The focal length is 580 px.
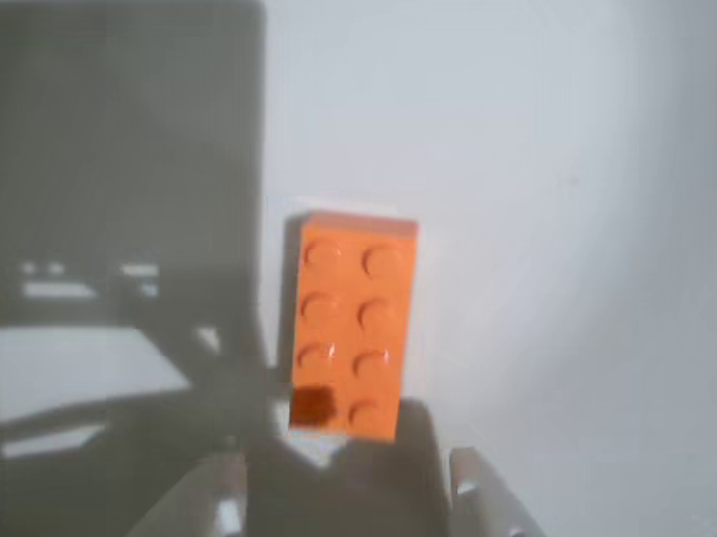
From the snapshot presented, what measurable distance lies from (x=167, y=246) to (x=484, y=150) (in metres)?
0.065

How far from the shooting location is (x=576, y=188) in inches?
4.09

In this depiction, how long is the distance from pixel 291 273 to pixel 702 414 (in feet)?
0.254

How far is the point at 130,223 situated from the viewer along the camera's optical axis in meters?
0.117

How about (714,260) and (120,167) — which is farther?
(120,167)

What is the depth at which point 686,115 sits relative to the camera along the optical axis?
0.316ft

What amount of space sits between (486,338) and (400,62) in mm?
55

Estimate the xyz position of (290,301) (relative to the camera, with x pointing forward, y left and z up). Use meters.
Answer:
(0.116, 0.014, -0.007)

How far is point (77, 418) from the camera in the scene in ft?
0.376

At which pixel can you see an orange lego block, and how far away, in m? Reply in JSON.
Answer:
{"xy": [356, 328], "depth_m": 0.103}

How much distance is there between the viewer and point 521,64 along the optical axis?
103 mm

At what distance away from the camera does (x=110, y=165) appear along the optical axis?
0.384 ft

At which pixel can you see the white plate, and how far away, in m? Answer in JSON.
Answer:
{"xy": [641, 157], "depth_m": 0.100}

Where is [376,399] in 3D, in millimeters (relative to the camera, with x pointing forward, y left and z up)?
(104, -3, -24)

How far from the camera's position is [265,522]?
11.4 centimetres

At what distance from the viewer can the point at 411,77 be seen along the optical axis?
10.8cm

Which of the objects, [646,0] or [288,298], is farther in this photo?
[288,298]

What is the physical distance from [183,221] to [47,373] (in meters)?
0.039

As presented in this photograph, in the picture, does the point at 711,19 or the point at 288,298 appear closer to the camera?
the point at 711,19
